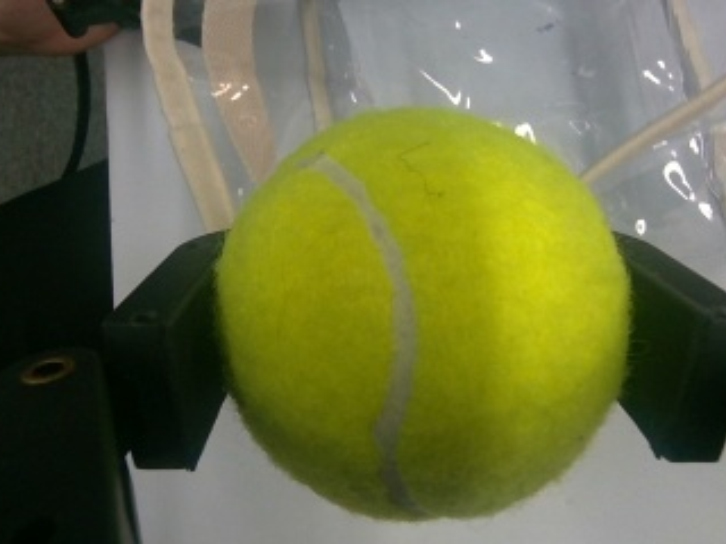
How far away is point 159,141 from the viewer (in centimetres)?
32.3

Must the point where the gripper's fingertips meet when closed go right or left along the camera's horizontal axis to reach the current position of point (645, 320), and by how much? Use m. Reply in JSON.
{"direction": "right", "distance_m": 0.038}

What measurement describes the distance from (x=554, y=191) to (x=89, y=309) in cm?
41.1

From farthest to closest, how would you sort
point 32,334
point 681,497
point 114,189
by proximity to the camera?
point 32,334 → point 114,189 → point 681,497

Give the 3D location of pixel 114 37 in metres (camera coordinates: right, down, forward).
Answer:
(-0.170, -0.161, 0.340)

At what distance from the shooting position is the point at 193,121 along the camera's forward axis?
0.512 feet

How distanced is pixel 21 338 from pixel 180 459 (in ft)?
1.306

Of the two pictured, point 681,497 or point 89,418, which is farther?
point 681,497

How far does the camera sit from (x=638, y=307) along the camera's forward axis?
8.6 centimetres

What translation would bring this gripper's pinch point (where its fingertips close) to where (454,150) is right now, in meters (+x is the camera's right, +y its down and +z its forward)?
(0.003, -0.025, -0.037)

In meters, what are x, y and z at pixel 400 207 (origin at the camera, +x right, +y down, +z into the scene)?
(0.005, -0.009, 0.069)

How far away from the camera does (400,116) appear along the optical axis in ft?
0.275

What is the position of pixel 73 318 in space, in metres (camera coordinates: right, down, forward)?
(-0.232, 0.037, 0.398)

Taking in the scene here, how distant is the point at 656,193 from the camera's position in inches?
11.84

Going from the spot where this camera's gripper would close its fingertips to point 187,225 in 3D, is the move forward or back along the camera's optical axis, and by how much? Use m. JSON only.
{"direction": "forward", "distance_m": 0.198}

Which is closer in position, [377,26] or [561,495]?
[561,495]

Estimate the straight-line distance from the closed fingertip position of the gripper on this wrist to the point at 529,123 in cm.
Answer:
24.5

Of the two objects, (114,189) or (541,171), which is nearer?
(541,171)

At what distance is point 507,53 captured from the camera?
323mm

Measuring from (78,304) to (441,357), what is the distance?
1.357ft

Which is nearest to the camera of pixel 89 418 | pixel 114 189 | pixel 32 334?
pixel 89 418

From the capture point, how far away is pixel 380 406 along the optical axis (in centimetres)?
6.6

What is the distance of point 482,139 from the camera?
0.078 metres

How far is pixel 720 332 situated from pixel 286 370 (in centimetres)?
6.3

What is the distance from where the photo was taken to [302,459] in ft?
0.243

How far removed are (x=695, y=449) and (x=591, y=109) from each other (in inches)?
11.22

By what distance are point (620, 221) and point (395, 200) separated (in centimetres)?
27.8
